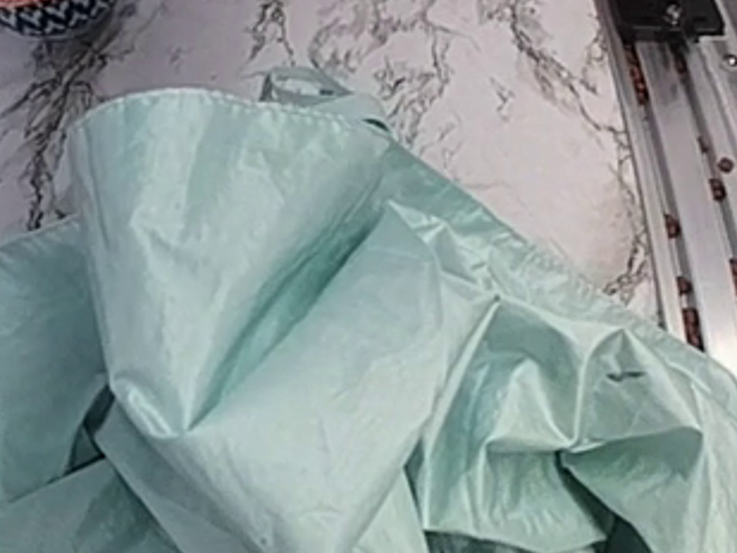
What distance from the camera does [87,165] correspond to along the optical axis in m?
0.152

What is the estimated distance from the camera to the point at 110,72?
0.473 m

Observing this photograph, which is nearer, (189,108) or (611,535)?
(189,108)

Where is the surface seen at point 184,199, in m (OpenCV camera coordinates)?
(-0.035, -0.015, 0.151)

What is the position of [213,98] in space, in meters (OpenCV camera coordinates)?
(-0.032, -0.037, 0.161)

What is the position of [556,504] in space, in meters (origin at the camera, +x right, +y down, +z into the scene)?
(0.046, 0.055, 0.188)

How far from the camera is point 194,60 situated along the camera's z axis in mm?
472

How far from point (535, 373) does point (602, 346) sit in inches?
0.63

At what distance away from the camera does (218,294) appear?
5.80 inches

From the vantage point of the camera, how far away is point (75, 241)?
0.929 feet

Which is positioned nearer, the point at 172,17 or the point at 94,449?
the point at 94,449

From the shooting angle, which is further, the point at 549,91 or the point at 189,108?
the point at 549,91

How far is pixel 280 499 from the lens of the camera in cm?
13.2

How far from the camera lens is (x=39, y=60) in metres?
0.488

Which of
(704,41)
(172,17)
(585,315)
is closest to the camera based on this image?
(585,315)

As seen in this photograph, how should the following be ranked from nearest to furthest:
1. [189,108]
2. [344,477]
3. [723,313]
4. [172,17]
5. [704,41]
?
[344,477] < [189,108] < [723,313] < [704,41] < [172,17]

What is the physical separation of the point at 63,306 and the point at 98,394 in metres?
0.037

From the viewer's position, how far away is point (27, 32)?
0.459 m

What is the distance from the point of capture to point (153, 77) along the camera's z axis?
18.36 inches

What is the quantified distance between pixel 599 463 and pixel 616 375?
1.01 inches

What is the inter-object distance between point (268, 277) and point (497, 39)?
350 millimetres

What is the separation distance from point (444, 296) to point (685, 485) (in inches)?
3.09

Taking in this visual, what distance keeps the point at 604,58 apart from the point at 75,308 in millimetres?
329
